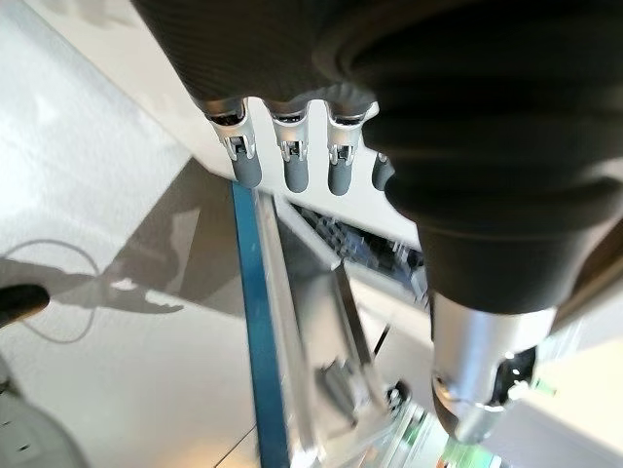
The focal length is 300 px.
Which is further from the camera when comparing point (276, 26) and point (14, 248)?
point (14, 248)

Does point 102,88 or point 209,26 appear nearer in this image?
point 209,26

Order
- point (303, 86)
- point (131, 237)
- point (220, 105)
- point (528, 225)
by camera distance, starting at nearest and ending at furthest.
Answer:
point (528, 225) → point (303, 86) → point (220, 105) → point (131, 237)

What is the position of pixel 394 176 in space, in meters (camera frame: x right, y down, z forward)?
(0.020, -0.019, 0.079)

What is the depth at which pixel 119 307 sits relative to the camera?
28.24 inches

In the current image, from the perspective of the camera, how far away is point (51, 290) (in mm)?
607

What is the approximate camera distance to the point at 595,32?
4.2 cm

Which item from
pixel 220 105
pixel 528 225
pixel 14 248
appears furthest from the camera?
pixel 14 248

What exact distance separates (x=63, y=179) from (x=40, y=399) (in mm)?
465

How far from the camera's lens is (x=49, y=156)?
0.56 m

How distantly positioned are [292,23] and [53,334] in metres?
0.81

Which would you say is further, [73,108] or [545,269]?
[73,108]

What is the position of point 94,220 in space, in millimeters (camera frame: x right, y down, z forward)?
(-463, -64, 635)

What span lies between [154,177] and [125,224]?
0.12 m

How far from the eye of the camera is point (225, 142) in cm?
14.6

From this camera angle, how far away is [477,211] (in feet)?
0.21

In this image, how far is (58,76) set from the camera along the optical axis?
535mm

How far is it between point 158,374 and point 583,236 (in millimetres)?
1002

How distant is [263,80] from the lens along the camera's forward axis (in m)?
0.08

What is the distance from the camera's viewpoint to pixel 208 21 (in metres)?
0.07

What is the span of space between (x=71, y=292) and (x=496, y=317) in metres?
0.79

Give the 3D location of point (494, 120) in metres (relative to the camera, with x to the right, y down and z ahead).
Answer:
(0.030, -0.023, 0.053)

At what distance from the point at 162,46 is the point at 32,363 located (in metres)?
0.81
